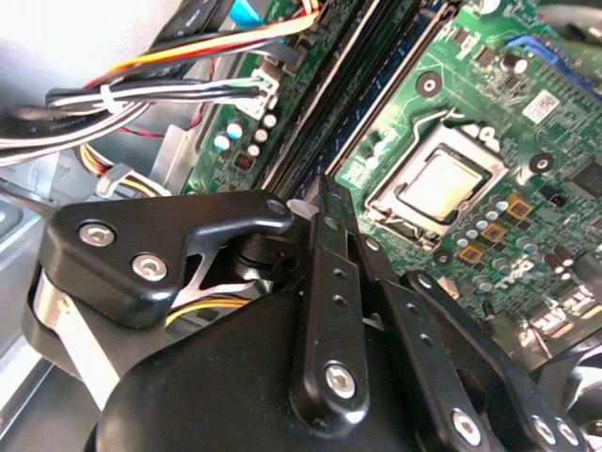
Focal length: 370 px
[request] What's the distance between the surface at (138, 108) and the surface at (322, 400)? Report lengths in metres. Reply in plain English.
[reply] Roughly 0.129 m in a straight line.
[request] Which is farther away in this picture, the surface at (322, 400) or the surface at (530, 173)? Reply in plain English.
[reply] The farther one is the surface at (530, 173).
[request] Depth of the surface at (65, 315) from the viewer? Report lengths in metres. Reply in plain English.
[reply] I'd estimate 0.074 m.
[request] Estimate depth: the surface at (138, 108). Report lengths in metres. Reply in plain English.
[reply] 0.144 m from the camera.
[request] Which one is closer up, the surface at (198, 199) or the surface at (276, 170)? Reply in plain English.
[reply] The surface at (198, 199) is nearer.
